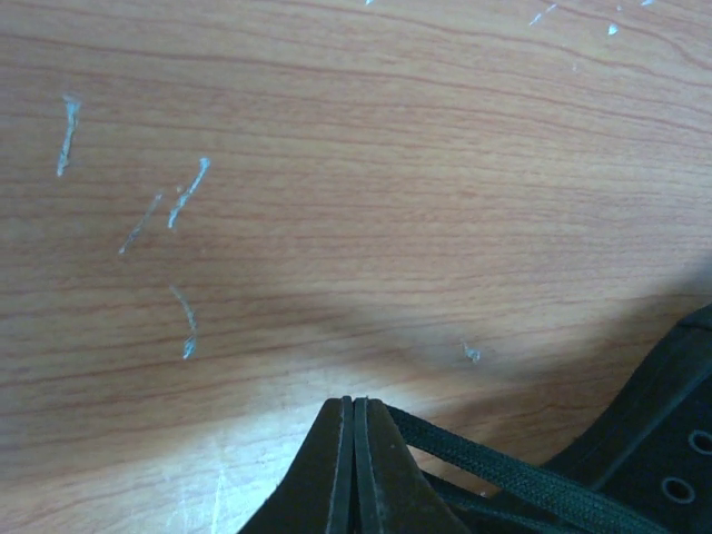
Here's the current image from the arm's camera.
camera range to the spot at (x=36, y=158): 0.102 metres
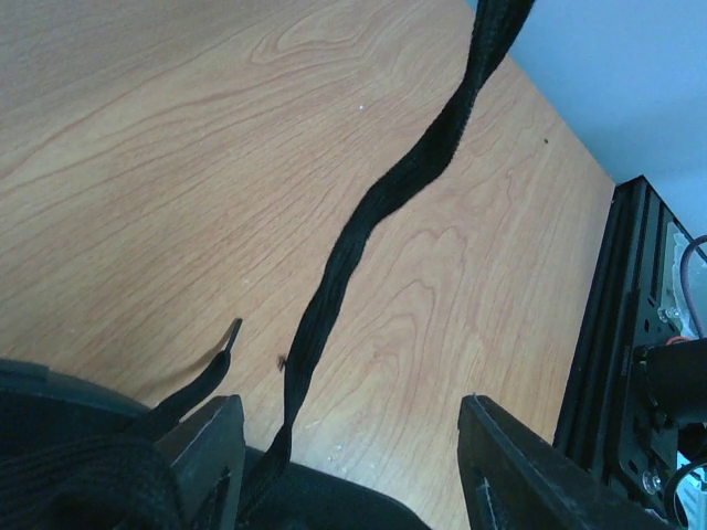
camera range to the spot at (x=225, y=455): 0.083 metres
